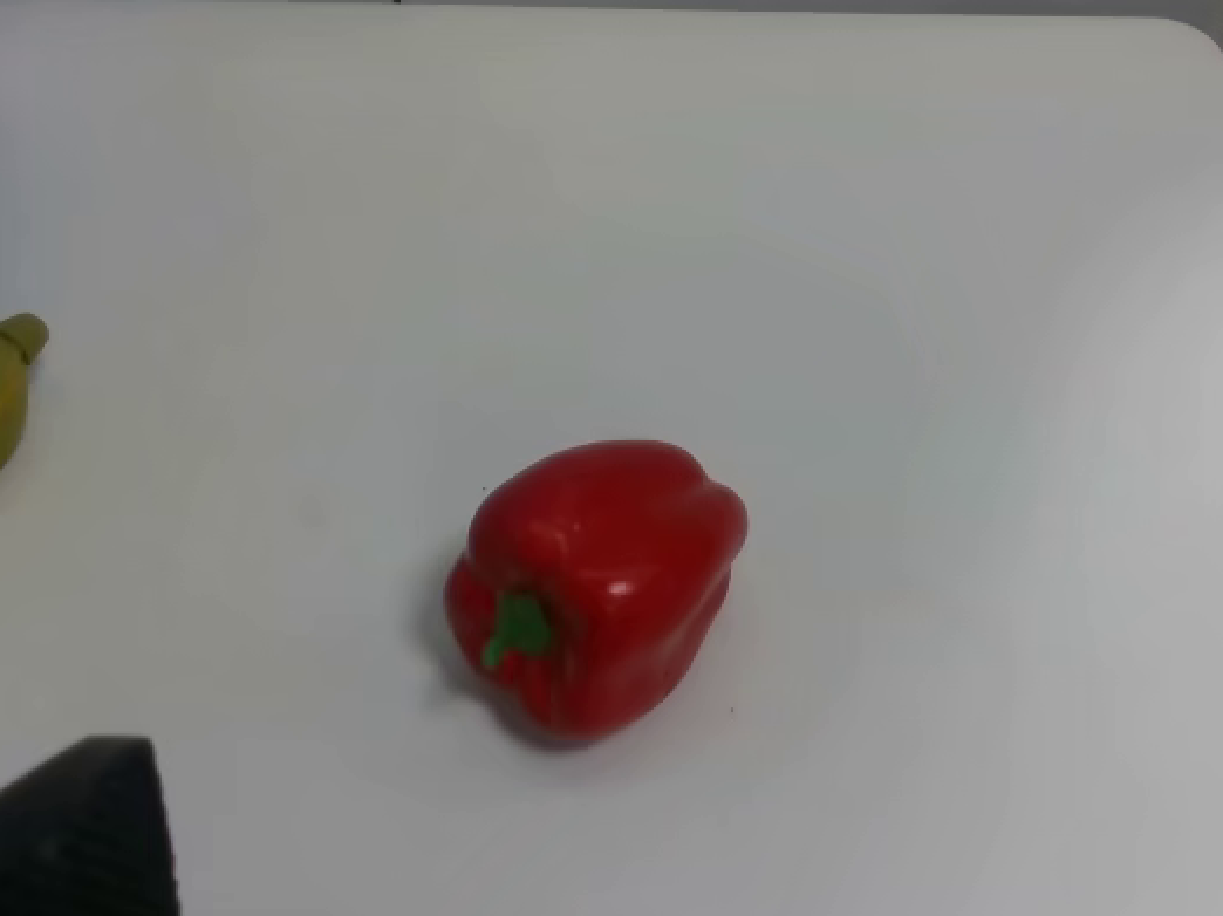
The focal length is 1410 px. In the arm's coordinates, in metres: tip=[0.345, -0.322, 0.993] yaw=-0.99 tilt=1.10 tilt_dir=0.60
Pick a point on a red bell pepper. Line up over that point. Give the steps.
Red bell pepper: at (596, 586)
Going straight down, the gripper lands: below the image
Offset right in the image ~ -0.049 m
Offset up in the image ~ 0.168 m
Image right, in the arm's axes = (cos(yaw), sin(yaw)) = (cos(-0.99), sin(-0.99)) = (0.549, -0.836)
Image up, in the arm's axes = (-sin(yaw), cos(yaw)) = (0.836, 0.549)
Move = offset right * image right + offset up * image up = -0.049 * (0.549, -0.836) + 0.168 * (0.836, 0.549) = (0.114, 0.133) m
Goal = tip + move = (0.345, -0.322) + (0.114, 0.133) = (0.459, -0.189) m
Distance to move = sqrt(0.114**2 + 0.133**2) = 0.175 m
Lined up before moving (within 0.02 m)? 0.175 >= 0.02, so no
